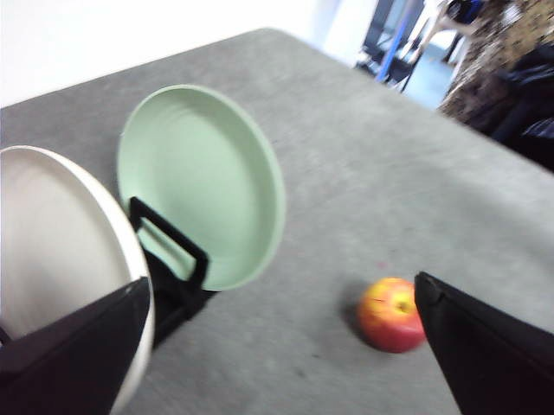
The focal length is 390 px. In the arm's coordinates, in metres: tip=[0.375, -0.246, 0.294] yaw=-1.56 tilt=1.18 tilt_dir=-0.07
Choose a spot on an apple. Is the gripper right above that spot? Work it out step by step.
Apple: at (391, 324)
Spot straight below the gripper: below the image
Gap right in the image ≈ 0.147 m
Gap up in the image ≈ 0.133 m
Image right, in the arm's axes = (cos(yaw), sin(yaw)) = (cos(-1.56), sin(-1.56)) = (0.011, -1.000)
Image up, in the arm's axes = (-sin(yaw), cos(yaw)) = (1.000, 0.011)
Move = gap right * image right + gap up * image up = 0.147 * (0.011, -1.000) + 0.133 * (1.000, 0.011) = (0.135, -0.146) m
Goal = tip + move = (0.375, -0.246) + (0.135, -0.146) = (0.510, -0.392) m
Distance to move = sqrt(0.135^2 + (-0.146)^2) = 0.199 m
Lined up (within 0.02 m)? 0.199 >= 0.02, so no
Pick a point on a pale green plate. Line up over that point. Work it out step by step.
Pale green plate: at (195, 157)
Spot straight below the gripper: below the image
Gap right in the image ≈ -0.065 m
Gap up in the image ≈ 0.254 m
Image right, in the arm's axes = (cos(yaw), sin(yaw)) = (cos(-1.56), sin(-1.56)) = (0.011, -1.000)
Image up, in the arm's axes = (-sin(yaw), cos(yaw)) = (1.000, 0.011)
Move = gap right * image right + gap up * image up = -0.065 * (0.011, -1.000) + 0.254 * (1.000, 0.011) = (0.253, 0.068) m
Goal = tip + move = (0.375, -0.246) + (0.253, 0.068) = (0.628, -0.178) m
Distance to move = sqrt(0.253^2 + 0.068^2) = 0.262 m
Lined up before moving (within 0.02 m)? 0.262 >= 0.02, so no
